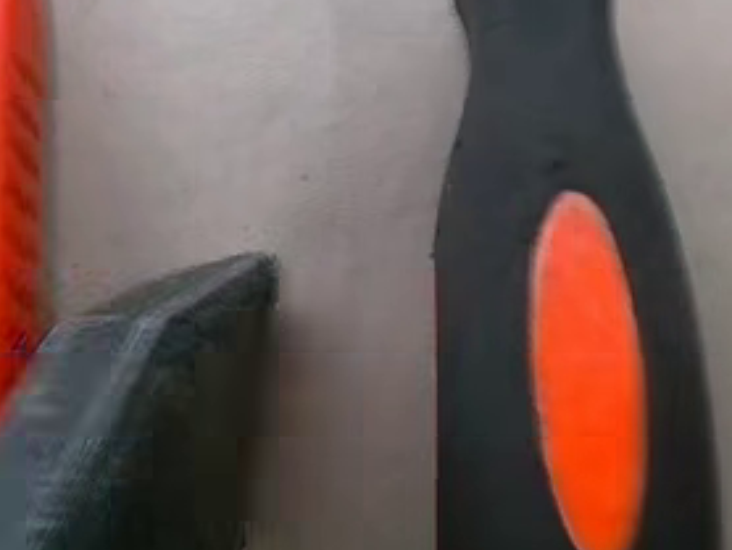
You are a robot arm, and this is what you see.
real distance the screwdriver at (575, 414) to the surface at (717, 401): 2.0 centimetres
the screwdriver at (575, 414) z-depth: 8.4 centimetres
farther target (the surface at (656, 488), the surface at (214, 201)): the surface at (214, 201)
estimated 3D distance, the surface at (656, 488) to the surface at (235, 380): 3.6 centimetres
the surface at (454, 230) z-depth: 9.7 centimetres
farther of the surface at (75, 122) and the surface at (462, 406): the surface at (75, 122)
